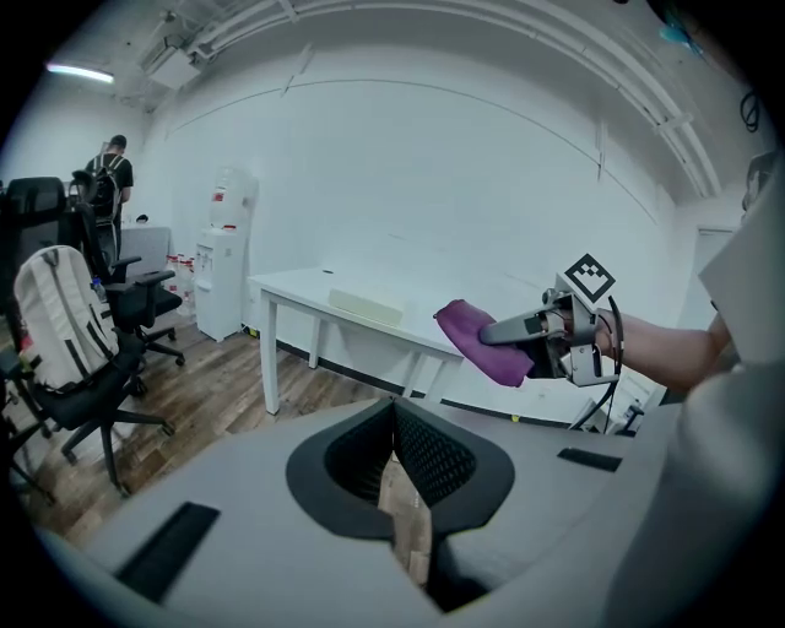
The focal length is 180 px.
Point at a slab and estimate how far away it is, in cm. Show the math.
Position in the image: (364, 306)
Endpoints: (329, 296), (400, 319)
Size in pixels = sqrt((400 - 329)**2 + (319 - 296)**2) = 75 px
Physical size ~ 24.4 cm
Depth = focal length * physical size / size in pixels = 180 * 24.4 / 75 = 58.6 cm
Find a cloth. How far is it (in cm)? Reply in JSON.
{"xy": [478, 346], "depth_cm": 23.5}
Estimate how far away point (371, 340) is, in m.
1.284
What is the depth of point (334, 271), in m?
1.131
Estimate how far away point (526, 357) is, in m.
0.208
